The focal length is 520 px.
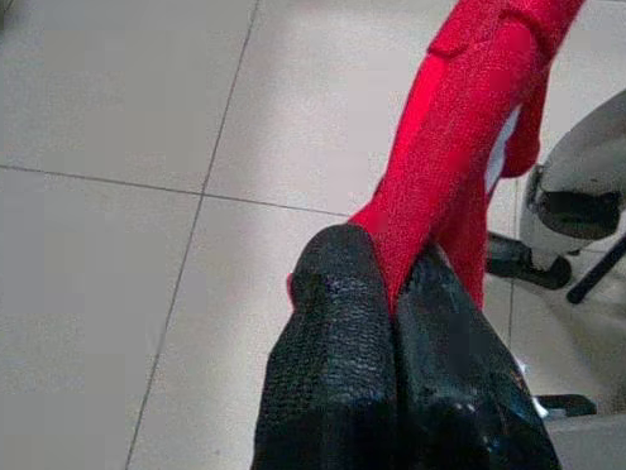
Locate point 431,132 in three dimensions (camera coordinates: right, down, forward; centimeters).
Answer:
(1.8, -1.6, 7.7)

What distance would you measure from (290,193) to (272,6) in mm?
423

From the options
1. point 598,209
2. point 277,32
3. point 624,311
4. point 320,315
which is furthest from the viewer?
point 277,32

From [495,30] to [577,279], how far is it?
86.1cm

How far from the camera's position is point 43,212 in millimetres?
944

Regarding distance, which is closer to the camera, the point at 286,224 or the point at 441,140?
the point at 441,140

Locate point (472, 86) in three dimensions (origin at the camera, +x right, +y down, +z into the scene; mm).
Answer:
(24, -23, 76)

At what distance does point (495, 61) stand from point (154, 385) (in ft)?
2.77

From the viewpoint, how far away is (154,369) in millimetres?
838

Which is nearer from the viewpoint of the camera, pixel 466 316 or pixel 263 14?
pixel 466 316

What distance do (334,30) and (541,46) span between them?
39.79 inches

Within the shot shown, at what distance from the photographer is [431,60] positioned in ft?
0.28

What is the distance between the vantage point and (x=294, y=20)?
3.377ft

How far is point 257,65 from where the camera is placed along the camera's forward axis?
1.00 meters

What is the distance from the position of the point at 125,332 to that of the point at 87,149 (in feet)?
1.19

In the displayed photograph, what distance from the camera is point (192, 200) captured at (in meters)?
0.93

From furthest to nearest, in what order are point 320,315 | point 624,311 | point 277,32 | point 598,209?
point 277,32 > point 624,311 > point 598,209 > point 320,315

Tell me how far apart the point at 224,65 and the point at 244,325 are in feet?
1.69

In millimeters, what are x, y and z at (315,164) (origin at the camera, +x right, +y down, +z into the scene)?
(6, -126, 925)

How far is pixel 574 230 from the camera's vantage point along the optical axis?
20.89 inches

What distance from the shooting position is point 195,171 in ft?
3.10

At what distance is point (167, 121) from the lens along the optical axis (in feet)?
3.22

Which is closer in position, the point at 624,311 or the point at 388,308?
the point at 388,308
